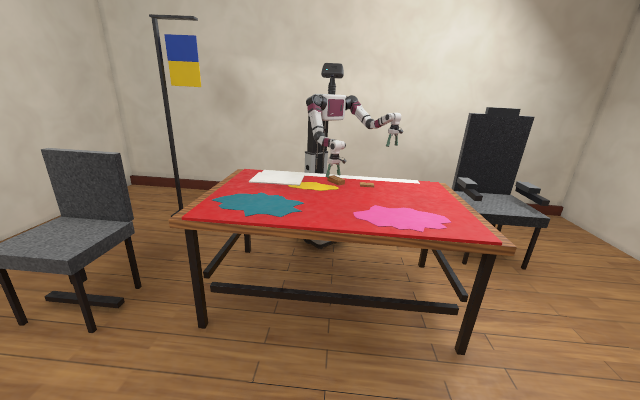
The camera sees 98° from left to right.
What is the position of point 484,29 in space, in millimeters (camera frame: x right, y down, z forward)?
(1830, -1897, 3117)

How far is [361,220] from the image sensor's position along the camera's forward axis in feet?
4.813

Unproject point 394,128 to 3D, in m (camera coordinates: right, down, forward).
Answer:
(0.571, -0.548, 2.147)

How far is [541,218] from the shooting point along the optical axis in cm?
230.1

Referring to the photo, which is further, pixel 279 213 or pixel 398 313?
pixel 398 313

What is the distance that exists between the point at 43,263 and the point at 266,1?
3219 mm

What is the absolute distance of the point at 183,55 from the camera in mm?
2629

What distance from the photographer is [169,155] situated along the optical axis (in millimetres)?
3934

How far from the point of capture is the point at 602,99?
10.729 feet

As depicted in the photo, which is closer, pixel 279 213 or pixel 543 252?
pixel 279 213

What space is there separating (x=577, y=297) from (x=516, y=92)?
2.347 meters

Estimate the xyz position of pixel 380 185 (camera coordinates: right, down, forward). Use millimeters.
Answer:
(443, -106, 2050)

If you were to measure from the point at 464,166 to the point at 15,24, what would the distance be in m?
4.348

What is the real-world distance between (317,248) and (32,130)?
299.5 cm

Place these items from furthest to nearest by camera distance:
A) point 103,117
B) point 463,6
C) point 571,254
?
point 103,117 → point 463,6 → point 571,254

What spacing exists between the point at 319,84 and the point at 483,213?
2.342 metres

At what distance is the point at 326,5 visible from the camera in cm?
315.3

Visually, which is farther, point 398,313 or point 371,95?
point 371,95

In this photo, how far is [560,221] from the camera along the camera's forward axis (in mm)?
3581

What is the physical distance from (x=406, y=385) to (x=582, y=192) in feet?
11.746

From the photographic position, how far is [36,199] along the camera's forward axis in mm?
2805

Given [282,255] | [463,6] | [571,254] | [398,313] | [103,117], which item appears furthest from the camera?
[103,117]

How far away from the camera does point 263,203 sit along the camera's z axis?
5.277ft
